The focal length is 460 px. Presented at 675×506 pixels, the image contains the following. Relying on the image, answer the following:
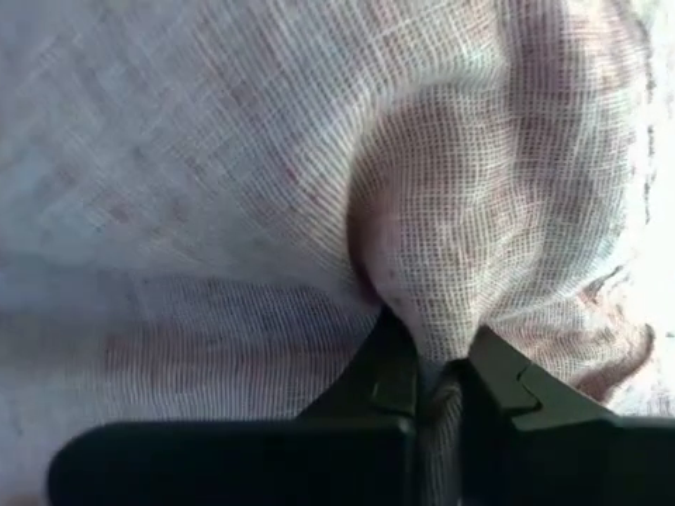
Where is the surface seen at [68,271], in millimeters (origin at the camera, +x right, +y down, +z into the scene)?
(-64, 5, 113)

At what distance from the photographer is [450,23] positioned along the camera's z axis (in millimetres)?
76

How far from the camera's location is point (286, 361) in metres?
0.107

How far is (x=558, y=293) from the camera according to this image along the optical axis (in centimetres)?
9.8

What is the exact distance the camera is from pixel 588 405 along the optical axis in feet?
0.191

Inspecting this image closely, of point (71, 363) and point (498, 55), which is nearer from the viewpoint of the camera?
point (498, 55)

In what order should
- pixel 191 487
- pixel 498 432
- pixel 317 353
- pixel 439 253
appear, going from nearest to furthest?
pixel 191 487 → pixel 498 432 → pixel 439 253 → pixel 317 353

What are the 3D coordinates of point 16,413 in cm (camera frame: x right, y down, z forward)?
(-7.9, 4.0, 11.9)

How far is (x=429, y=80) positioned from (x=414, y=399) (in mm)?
54

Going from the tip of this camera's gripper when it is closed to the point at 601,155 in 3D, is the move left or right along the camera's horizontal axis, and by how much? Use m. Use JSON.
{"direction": "right", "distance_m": 0.033}

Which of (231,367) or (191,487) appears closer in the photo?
(191,487)

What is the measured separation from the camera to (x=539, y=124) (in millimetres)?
86

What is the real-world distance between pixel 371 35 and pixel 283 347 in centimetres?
6.9

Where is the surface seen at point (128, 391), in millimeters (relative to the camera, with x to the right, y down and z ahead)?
(-50, 34, 115)

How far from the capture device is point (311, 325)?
0.345 ft

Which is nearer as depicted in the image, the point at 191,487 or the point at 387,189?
the point at 191,487

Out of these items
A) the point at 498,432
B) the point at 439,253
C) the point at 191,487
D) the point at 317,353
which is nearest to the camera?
the point at 191,487

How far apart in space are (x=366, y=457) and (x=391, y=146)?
2.35 inches

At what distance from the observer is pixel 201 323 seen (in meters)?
0.110

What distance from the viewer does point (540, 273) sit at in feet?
0.311

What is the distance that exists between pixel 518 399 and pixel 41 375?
11.4 cm

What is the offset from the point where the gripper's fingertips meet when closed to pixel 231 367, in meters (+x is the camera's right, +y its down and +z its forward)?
(-0.045, 0.009, 0.001)

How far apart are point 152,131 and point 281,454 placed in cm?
7.3

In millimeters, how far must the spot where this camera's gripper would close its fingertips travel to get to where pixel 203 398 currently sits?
54

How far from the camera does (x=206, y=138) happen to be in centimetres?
8.5
